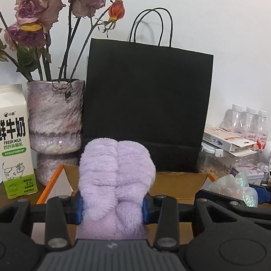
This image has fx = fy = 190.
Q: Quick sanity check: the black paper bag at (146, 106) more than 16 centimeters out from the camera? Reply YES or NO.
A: YES
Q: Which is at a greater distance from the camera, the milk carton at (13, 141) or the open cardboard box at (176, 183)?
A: Comparing the open cardboard box at (176, 183) and the milk carton at (13, 141), the more distant object is the open cardboard box.
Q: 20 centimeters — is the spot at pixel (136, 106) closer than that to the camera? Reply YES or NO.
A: NO
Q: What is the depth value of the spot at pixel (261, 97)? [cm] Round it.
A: In camera coordinates, the spot at pixel (261, 97) has a depth of 51 centimeters.
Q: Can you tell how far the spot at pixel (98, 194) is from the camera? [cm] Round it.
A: From the viewpoint of this photo, the spot at pixel (98, 194) is 11 centimeters away.
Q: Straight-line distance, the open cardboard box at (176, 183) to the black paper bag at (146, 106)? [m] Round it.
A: Measured in 3D, the distance from the open cardboard box at (176, 183) to the black paper bag at (146, 106) is 0.18 meters.
